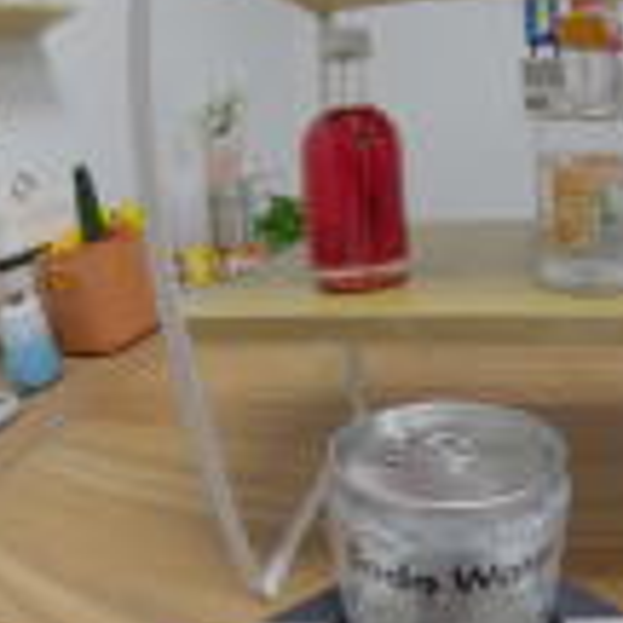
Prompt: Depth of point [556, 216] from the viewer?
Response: 0.147 metres

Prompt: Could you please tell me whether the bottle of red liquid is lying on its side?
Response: No, it isn't.

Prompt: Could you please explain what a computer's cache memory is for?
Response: Cache memory keeps frequently used data close to the processor so that it can be reached more quickly.

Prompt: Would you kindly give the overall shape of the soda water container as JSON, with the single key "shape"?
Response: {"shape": "cylinder"}

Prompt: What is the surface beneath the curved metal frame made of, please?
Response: Light brown wood, or something wood-look.

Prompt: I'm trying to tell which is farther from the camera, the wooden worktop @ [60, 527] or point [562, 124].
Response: the wooden worktop @ [60, 527]

